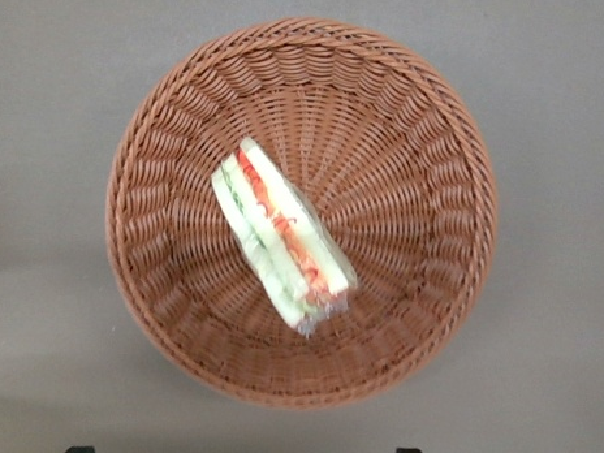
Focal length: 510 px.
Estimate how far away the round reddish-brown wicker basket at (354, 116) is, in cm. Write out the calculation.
Physical size ~ 28.7 cm
Edges: (211, 384), (391, 42)
Size in the image = sqrt((391 - 211)**2 + (384 - 42)**2) = 386 px
Distance from the camera = focal length * physical size / size in the image = 510 * 28.7 / 386 = 37.9 cm
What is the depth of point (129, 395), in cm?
47.8
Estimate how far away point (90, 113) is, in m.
0.406
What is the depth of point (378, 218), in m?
0.417
